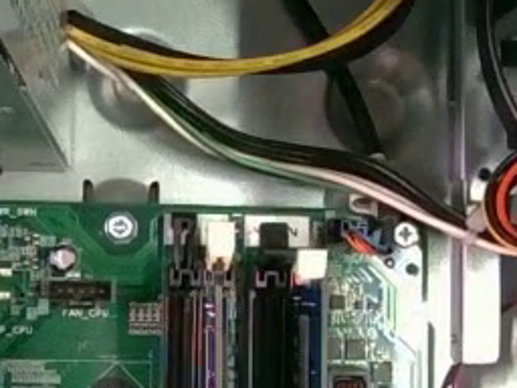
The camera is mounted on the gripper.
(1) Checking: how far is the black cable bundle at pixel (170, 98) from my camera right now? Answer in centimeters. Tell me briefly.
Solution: Close to 19.4 cm.
